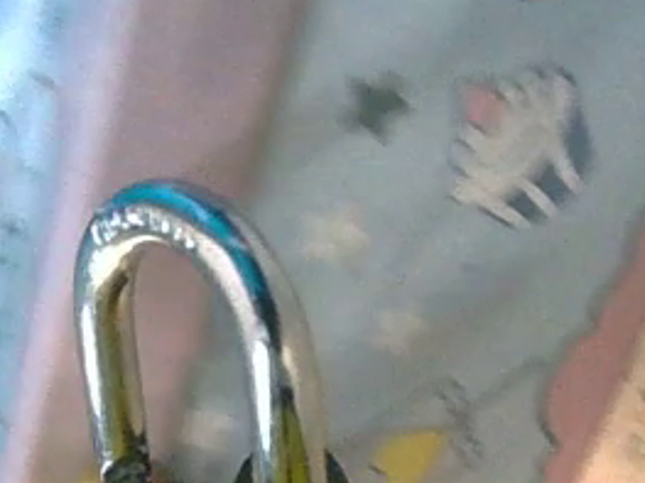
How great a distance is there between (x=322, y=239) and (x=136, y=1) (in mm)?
29

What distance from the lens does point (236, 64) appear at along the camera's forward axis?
8.9 centimetres

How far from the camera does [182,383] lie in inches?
3.90

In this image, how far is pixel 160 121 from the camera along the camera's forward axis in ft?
0.292

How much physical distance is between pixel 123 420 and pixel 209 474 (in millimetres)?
13

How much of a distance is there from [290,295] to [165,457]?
0.119ft

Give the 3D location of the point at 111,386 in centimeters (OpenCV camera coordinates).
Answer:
(-2.1, 1.4, 9.4)

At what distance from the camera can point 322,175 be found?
95 mm

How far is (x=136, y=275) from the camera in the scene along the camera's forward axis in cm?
9.2

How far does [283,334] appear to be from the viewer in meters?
0.073

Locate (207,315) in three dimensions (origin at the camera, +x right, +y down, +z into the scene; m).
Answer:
(-0.012, 0.007, 0.097)

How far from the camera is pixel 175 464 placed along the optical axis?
102 mm

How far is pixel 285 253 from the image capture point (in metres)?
0.096

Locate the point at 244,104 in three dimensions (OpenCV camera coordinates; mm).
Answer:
(-7, -13, 90)

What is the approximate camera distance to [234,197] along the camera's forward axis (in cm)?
9.2
